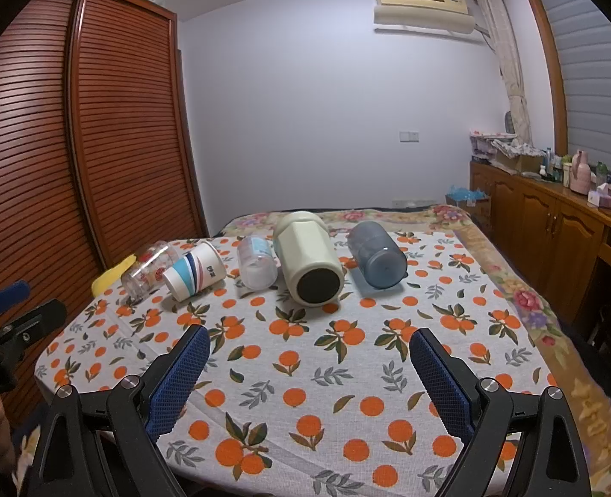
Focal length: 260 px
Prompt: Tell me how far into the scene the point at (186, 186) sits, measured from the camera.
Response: 132.7 centimeters.

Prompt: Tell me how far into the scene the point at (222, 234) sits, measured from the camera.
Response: 136.7 centimeters.

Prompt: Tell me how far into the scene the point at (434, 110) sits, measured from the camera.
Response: 183.0 centimeters.

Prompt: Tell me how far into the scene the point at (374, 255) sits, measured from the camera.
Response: 33.3 centimeters.

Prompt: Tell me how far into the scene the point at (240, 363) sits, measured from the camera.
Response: 25.1 centimeters.

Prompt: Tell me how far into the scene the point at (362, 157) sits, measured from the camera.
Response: 211.0 centimeters.

